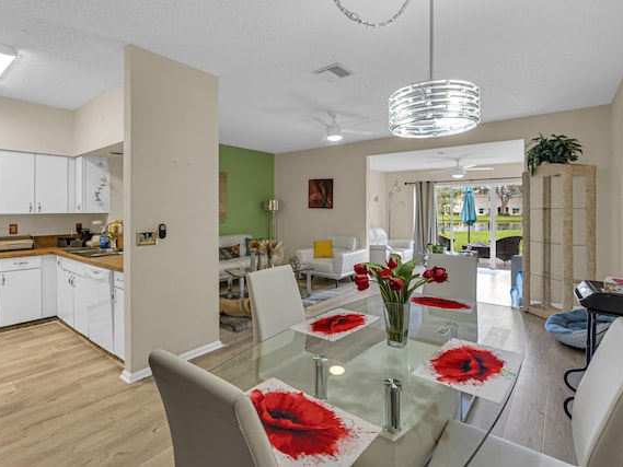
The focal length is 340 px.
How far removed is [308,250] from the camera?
6273 mm

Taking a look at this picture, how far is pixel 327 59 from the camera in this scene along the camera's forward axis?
2928 mm

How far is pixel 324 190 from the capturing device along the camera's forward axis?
6.72 metres

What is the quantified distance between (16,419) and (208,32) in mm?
2876

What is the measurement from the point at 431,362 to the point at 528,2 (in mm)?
2244

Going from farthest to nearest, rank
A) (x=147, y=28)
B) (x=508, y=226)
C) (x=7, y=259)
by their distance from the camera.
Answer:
(x=508, y=226)
(x=7, y=259)
(x=147, y=28)

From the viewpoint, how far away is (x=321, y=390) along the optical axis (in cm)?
133

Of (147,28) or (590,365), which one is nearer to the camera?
(590,365)

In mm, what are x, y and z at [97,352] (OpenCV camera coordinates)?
(-1983, 1109, 3192)

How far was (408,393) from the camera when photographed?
1305 mm

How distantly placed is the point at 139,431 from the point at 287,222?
5.45 m

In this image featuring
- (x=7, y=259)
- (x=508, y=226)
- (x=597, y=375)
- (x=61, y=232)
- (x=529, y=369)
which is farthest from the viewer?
(x=508, y=226)

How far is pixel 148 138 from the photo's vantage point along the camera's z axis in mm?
2730

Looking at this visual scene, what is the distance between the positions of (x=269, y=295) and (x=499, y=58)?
107 inches

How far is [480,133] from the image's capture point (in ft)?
16.2

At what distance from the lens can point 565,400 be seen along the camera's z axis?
2.37 metres

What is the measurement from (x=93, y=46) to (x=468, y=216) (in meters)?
8.12

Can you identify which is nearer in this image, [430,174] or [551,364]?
[551,364]

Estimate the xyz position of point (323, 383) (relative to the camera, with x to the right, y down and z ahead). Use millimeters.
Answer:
(49, 604, 1388)

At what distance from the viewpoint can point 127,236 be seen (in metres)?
2.64

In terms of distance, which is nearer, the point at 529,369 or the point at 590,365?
the point at 590,365

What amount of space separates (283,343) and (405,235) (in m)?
8.09

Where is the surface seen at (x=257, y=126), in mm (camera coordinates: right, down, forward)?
(-791, -1583, 5078)
